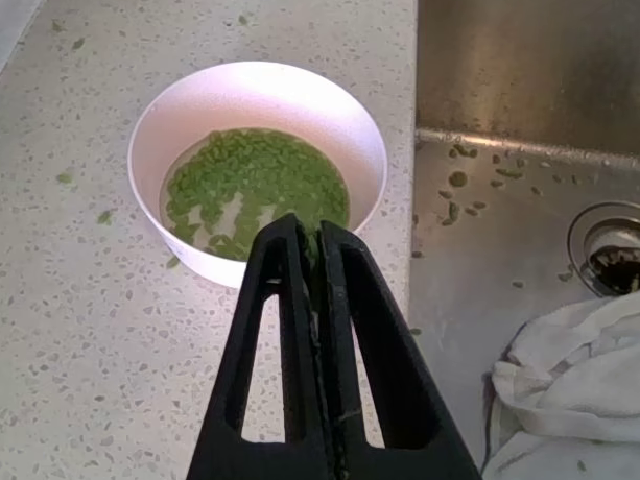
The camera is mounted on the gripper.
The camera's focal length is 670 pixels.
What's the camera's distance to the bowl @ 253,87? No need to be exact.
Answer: ~34cm.
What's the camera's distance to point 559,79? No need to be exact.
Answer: ~61cm.
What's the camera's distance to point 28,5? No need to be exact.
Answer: ~41cm.
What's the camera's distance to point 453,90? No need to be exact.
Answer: ~62cm.
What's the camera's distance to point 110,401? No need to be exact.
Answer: ~29cm.
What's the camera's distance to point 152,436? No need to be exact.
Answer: ~29cm.
